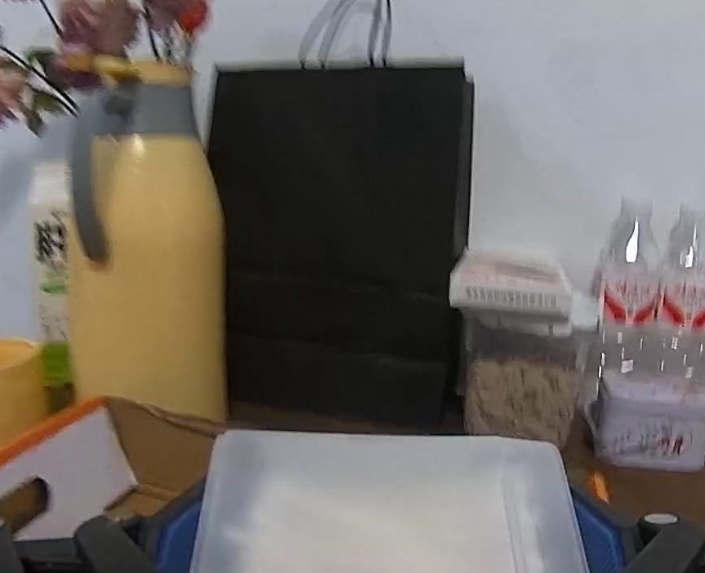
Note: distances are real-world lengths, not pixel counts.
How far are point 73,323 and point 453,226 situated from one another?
1.085 ft

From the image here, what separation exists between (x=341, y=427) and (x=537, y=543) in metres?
0.459

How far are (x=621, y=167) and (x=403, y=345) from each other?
0.940 feet

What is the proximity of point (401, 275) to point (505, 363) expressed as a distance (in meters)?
0.117

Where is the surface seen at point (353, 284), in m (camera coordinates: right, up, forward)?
(0.001, 0.002, 0.546)

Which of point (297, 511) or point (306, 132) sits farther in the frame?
point (306, 132)

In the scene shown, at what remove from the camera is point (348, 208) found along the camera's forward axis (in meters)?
0.540

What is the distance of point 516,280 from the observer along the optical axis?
47.7cm

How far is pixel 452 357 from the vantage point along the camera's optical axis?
538 mm

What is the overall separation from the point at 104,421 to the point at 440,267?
298 mm

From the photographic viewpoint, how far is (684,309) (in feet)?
1.698

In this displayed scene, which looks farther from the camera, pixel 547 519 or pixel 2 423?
pixel 2 423

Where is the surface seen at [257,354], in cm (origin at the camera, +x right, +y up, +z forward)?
(-9.2, -6.5, 58.3)

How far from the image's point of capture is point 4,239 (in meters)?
0.816

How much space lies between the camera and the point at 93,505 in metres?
0.356

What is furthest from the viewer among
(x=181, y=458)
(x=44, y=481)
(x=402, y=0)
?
(x=402, y=0)

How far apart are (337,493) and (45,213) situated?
55.9 cm

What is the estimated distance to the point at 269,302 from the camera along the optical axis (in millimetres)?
574

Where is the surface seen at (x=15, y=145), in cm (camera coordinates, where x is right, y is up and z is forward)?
(-50.0, 21.8, 78.7)

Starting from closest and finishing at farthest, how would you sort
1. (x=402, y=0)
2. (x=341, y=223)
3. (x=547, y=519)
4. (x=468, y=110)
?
(x=547, y=519)
(x=468, y=110)
(x=341, y=223)
(x=402, y=0)

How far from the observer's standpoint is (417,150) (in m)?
0.508

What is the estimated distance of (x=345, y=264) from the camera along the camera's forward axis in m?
0.548

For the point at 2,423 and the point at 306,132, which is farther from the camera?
the point at 306,132
